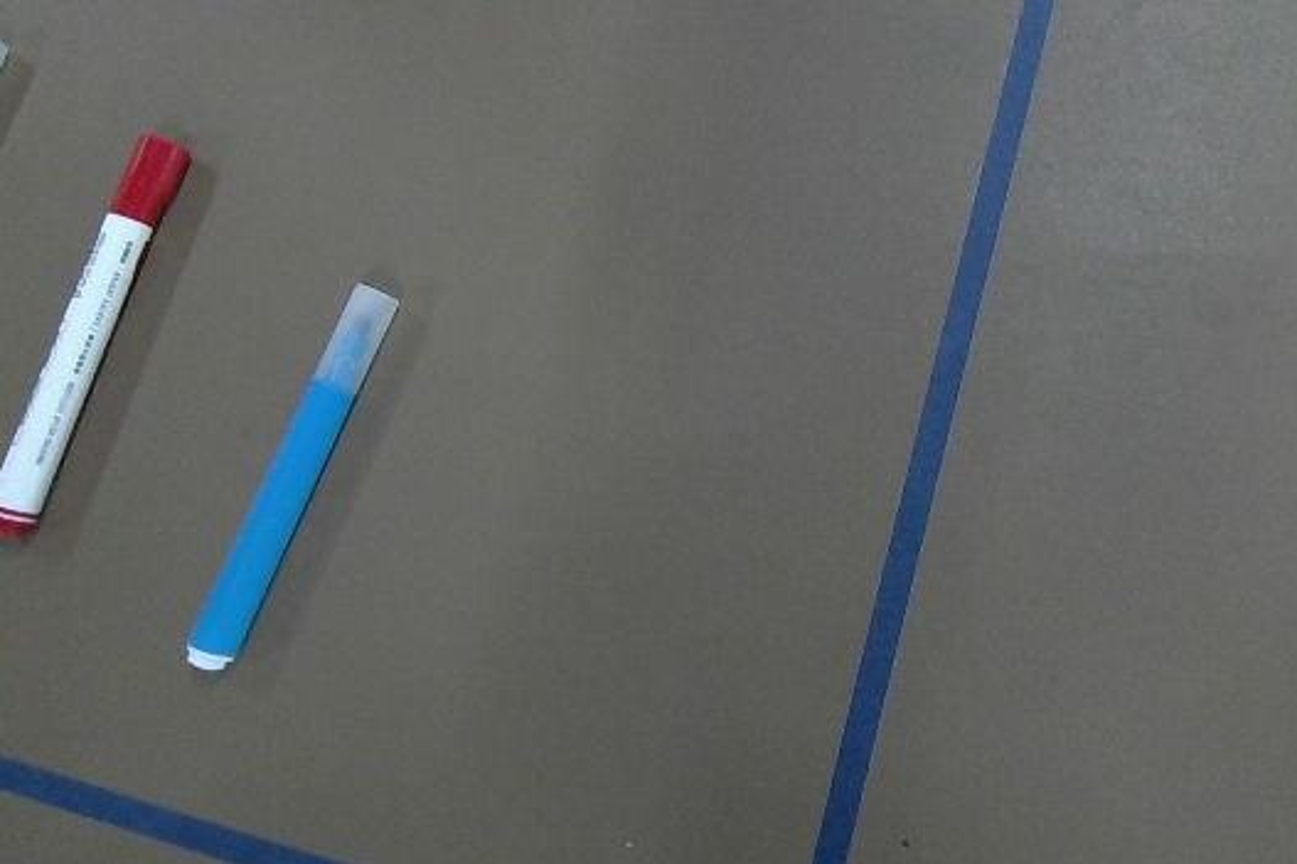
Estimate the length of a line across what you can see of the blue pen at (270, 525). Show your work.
True span ≈ 13.3 cm
Edge pixels: (204, 668), (379, 291)
Span in the image = √((379 - 204)² + (668 - 291)²) = 416 px
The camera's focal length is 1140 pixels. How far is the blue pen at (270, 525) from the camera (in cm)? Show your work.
Distance from the camera = focal length · true span / span in the image = 1140 · 13.3 / 416 = 36.4 cm
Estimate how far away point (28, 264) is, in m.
0.409
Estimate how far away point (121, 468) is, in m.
0.390
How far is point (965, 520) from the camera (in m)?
0.364
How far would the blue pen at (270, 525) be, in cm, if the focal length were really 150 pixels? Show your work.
Distance from the camera = focal length · true span / span in the image = 150 · 13.3 / 416 = 4.8 cm
